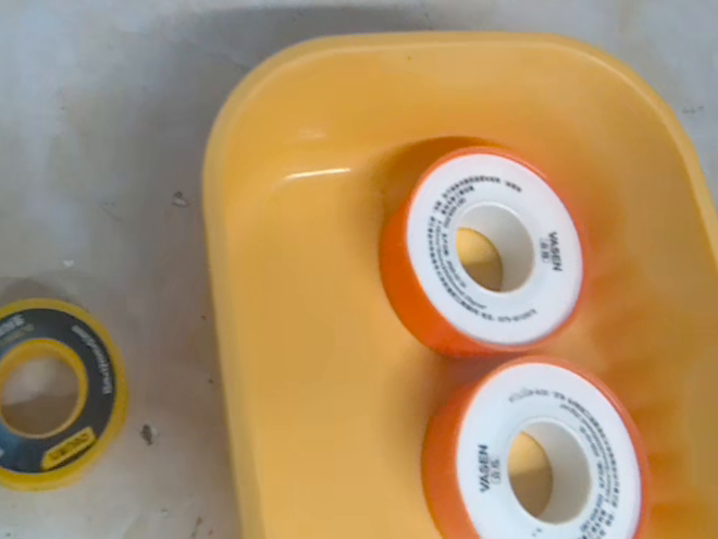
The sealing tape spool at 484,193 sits 10 in from the camera.
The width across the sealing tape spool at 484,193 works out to 3 in.
